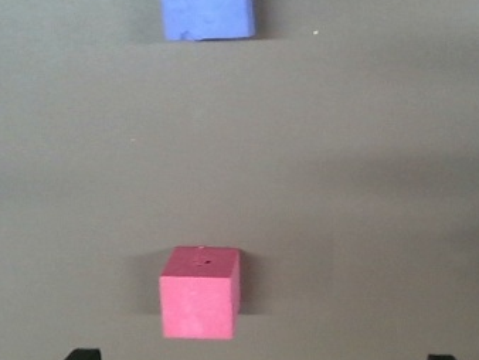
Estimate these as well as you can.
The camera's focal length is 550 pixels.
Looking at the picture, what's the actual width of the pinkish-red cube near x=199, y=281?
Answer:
2.6 inches
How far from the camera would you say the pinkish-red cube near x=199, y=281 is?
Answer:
18.0 inches
